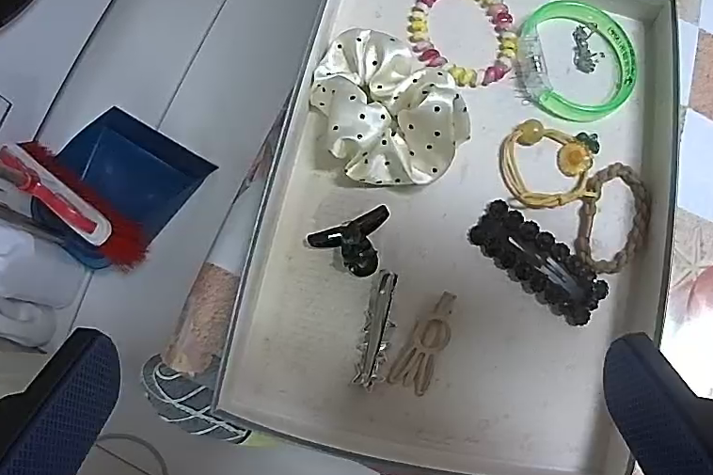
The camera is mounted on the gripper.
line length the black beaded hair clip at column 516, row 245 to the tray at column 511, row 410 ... 0.089 m.
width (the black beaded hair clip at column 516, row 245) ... 0.031 m.
